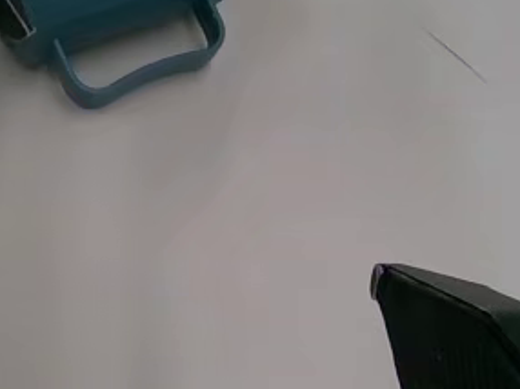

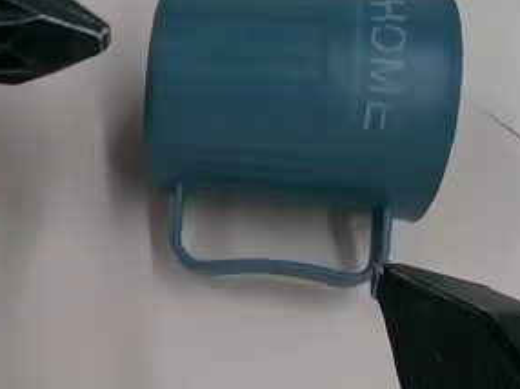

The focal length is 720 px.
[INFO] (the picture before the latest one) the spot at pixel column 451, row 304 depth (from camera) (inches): 3.3
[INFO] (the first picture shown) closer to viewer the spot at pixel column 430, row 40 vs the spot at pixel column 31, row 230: spot at pixel column 31, row 230
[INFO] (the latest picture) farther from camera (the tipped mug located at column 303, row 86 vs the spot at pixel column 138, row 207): spot at pixel column 138, row 207
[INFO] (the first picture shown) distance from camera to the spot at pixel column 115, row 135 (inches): 10.2
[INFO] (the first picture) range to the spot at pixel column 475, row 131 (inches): 10.8
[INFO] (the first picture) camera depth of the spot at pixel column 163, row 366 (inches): 8.4
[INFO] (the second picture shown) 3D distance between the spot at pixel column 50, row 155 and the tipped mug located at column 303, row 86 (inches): 4.2
